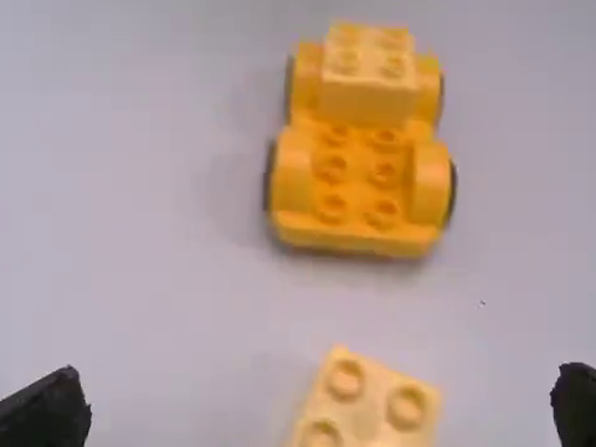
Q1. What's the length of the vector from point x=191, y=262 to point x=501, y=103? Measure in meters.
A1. 0.15 meters

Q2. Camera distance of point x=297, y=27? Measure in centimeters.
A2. 24 centimeters

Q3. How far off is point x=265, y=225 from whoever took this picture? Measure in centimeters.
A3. 18 centimeters

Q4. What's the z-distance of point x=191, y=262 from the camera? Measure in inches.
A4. 7 inches

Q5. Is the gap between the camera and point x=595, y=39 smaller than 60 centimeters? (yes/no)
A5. Yes

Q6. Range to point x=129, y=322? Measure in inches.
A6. 6 inches

